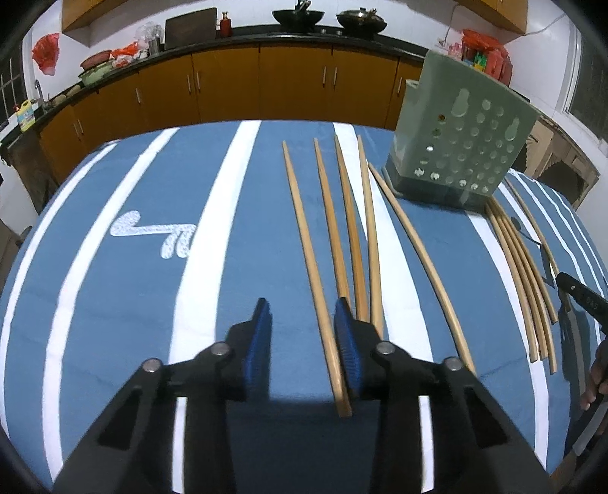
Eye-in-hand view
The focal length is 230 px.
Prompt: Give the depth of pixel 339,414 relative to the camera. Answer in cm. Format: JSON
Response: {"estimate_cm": 9.7}

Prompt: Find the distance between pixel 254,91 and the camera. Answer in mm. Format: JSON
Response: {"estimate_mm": 1081}

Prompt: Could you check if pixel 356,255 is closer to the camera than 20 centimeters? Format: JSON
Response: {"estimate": true}

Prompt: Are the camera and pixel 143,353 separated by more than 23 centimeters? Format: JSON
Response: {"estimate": false}

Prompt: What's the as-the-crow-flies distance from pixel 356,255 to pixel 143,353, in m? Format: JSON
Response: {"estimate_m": 0.158}

